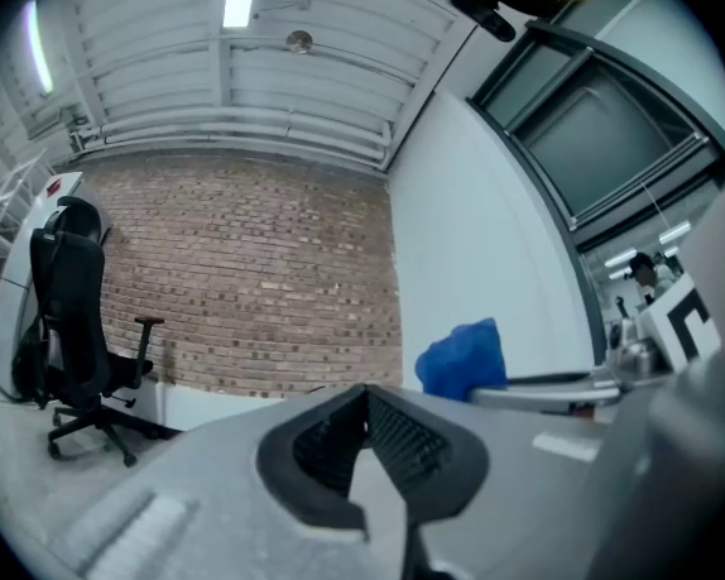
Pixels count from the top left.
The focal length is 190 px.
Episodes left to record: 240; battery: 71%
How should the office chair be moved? Roll it gently on its wheels.
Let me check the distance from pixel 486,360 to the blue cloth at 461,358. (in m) 0.02 meters.
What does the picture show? A fisheye view of a room with a gripper over a grey surface, a blue item that looks like cloth, a black office chair and a brick wall.
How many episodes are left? 240 episodes.
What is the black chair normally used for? Sitting on, usually at a desk.
